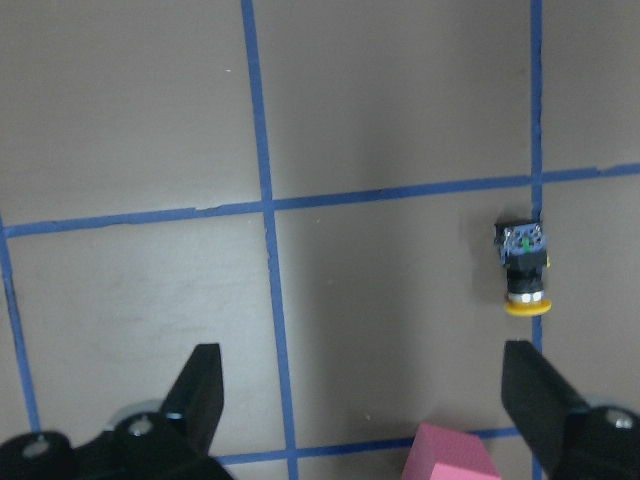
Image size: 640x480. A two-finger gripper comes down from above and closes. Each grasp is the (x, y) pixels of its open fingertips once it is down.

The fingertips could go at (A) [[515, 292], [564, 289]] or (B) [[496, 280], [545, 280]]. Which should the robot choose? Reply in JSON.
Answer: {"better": "B", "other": "finger_hits_object"}

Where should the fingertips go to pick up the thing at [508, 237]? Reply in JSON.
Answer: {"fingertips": [[486, 269], [552, 259]]}

